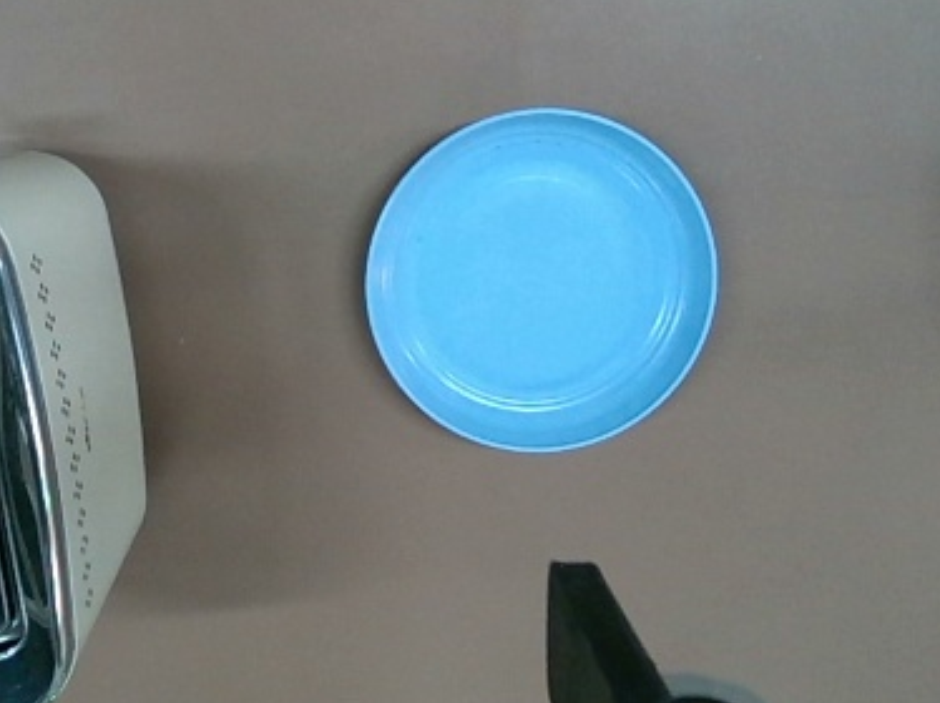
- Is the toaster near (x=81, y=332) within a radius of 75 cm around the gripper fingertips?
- yes
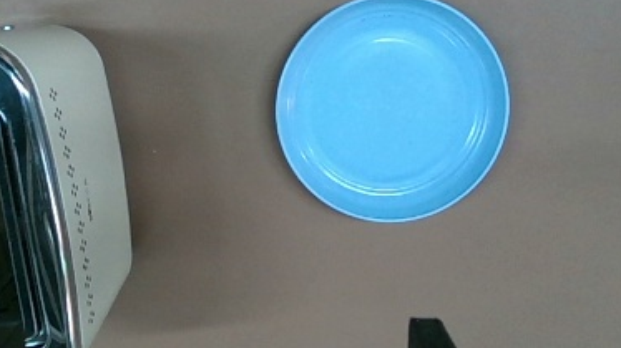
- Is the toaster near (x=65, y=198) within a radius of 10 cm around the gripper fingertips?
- no
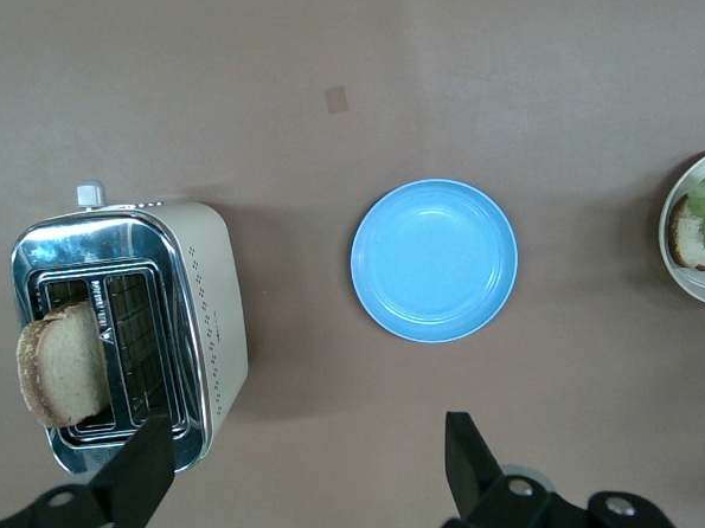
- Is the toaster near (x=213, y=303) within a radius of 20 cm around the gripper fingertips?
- no
